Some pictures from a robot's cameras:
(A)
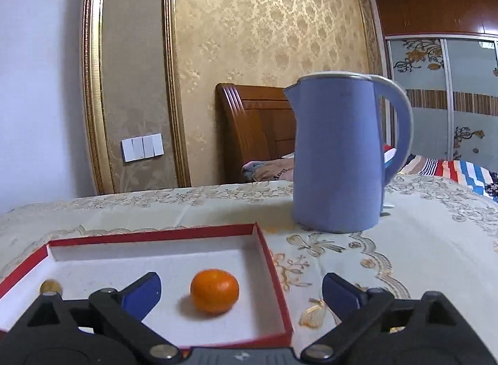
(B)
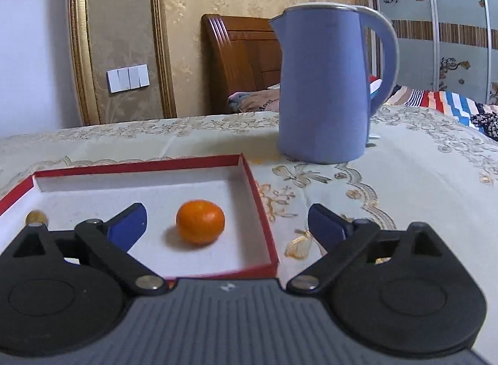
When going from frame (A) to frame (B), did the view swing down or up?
down

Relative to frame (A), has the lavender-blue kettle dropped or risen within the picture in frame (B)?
risen

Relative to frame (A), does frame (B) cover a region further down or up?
down

